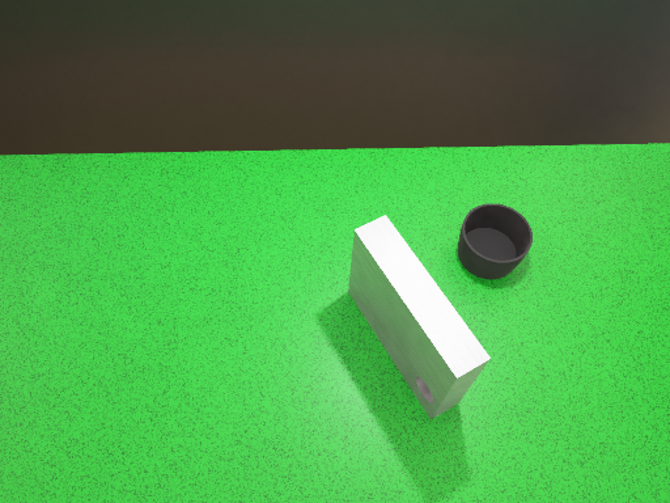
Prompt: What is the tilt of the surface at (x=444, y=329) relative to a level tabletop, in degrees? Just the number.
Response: 0

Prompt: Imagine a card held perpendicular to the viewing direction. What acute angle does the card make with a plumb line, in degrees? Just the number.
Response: 59

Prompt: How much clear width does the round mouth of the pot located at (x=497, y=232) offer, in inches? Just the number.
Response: 3.8

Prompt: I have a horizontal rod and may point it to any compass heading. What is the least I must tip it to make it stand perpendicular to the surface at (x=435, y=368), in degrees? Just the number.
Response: 0

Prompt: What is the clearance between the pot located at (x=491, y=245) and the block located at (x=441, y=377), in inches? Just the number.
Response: 4.9

